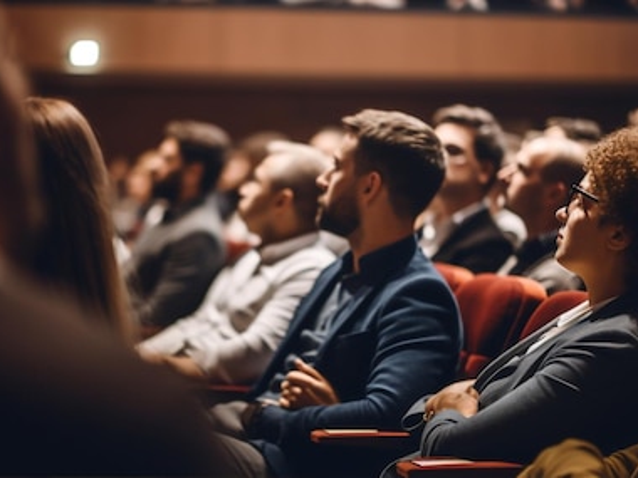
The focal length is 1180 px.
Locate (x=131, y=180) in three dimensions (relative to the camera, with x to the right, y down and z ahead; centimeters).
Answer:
(-137, -43, 866)

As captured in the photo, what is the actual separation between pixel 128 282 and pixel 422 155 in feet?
5.95

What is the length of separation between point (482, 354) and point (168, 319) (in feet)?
6.02

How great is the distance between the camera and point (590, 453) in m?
1.82

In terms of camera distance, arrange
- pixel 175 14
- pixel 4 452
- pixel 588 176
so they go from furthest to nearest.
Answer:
pixel 175 14 → pixel 588 176 → pixel 4 452

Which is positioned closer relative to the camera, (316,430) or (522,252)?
(316,430)

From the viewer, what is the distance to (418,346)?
7.87 ft

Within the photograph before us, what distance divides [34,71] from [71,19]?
1.61 ft

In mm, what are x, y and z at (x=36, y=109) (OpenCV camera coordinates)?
(-447, -204, 1865)

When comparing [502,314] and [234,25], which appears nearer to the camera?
[502,314]

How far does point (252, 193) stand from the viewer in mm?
3638

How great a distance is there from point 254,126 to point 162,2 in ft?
4.85

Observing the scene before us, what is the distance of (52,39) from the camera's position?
25.6 feet

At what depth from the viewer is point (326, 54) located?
26.0 ft

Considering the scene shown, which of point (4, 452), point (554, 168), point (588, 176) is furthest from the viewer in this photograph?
point (554, 168)

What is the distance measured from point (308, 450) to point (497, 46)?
5.82 m

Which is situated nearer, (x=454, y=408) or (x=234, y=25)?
(x=454, y=408)

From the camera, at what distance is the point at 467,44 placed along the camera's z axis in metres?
7.86

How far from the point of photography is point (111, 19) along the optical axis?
7.72 m

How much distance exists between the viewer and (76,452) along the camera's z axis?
0.77 m

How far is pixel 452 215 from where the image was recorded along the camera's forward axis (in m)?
3.44

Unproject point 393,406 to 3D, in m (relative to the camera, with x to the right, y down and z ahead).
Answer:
(0.15, 0.33, 2.35)

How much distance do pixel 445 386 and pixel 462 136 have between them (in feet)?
4.12
